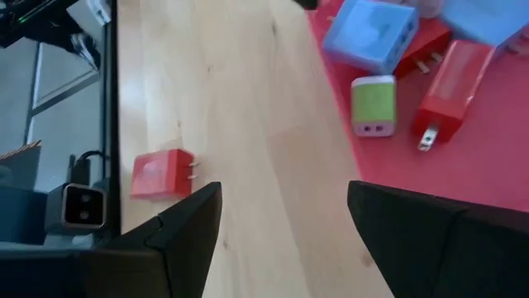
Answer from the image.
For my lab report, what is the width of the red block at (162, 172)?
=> 0.059 meters
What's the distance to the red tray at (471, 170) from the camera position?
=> 0.194 meters
